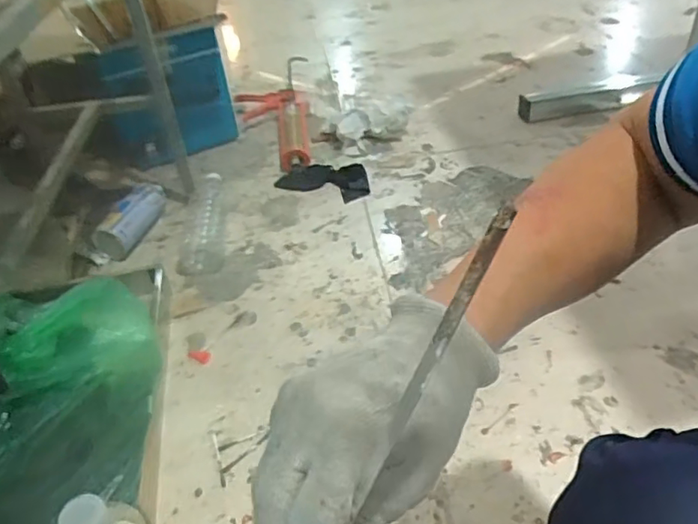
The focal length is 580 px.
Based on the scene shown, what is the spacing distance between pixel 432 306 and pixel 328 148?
3.432 feet

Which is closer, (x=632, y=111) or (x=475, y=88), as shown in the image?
(x=632, y=111)

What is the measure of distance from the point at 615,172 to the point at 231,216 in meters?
0.86

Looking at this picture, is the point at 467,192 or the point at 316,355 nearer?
the point at 316,355

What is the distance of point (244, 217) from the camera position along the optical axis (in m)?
1.08

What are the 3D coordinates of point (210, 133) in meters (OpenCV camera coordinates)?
(-0.312, -0.289, 1.307)

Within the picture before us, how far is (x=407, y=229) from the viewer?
1006 millimetres

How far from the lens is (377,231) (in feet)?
3.32

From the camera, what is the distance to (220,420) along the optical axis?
0.73 m

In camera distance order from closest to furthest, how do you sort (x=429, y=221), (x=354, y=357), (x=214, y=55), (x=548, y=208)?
1. (x=354, y=357)
2. (x=548, y=208)
3. (x=429, y=221)
4. (x=214, y=55)

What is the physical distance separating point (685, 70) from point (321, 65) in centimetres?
138.9

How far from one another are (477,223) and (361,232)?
0.20 meters

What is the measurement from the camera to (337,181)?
1.14 metres

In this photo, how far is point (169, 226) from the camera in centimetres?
107.7

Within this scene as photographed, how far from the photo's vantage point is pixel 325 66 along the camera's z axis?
5.179 ft

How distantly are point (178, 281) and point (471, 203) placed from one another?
534mm

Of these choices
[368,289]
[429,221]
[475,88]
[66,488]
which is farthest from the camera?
[475,88]

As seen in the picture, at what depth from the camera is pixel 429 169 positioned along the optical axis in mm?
1155

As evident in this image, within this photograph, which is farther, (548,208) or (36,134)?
(36,134)

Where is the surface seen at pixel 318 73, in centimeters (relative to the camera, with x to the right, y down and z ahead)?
(-8.3, -51.1, 156.8)

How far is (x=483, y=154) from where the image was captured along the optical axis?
3.917 feet

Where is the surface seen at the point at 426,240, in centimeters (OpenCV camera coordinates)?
(13.1, -3.7, 97.7)

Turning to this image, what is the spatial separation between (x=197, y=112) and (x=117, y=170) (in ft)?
0.70
